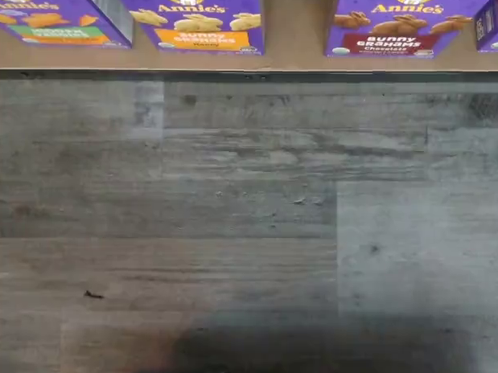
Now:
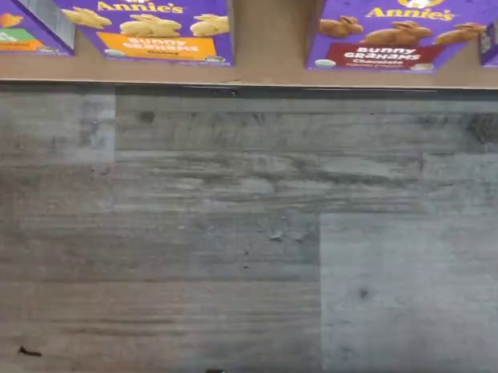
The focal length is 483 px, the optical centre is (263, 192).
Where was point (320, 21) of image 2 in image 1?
[335, 16]
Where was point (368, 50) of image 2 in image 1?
[376, 39]
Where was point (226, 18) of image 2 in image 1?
[259, 16]
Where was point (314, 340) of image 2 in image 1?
[331, 288]
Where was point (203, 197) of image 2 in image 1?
[237, 167]
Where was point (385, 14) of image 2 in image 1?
[387, 10]
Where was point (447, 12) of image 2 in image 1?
[437, 7]
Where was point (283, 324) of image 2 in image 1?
[305, 274]
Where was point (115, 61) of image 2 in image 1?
[166, 52]
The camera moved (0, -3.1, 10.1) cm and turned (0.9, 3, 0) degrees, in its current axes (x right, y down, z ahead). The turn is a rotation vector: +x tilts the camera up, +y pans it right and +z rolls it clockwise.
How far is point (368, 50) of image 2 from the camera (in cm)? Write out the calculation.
In image 1: (376, 39)
Lens distortion: small
With the camera's turn undone = (376, 39) rotated by (-0.9, -3, 0) degrees = (349, 49)
Disparity in x = 349 - 368 = -19 px
Pixels from centre = 349 - 263 = 86 px
Depth = (focal length * move right - pixels from centre * move ahead) / disparity = (483 * 0 - 86 * 10.1) / (-19) = (0 - 868.6) / (-19) = -868.6 / (-19) = 45.7 cm
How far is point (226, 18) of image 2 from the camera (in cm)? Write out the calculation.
In image 1: (259, 16)
Lens distortion: small
With the camera's turn undone = (259, 16) rotated by (-0.9, -3, 0) degrees = (234, 24)
Disparity in x = 234 - 226 = 8 px, too small to triangulate
Estimated depth ~ 40.0 cm
